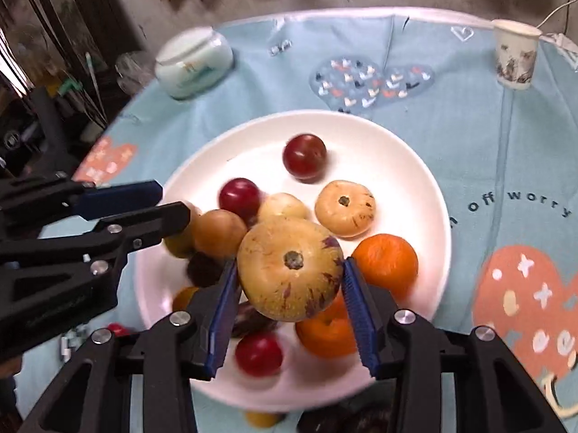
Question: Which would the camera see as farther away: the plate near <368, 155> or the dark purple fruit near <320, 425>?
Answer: the plate

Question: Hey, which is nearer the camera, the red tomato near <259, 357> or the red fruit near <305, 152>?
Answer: the red tomato

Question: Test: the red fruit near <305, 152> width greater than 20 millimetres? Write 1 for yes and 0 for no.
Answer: 1

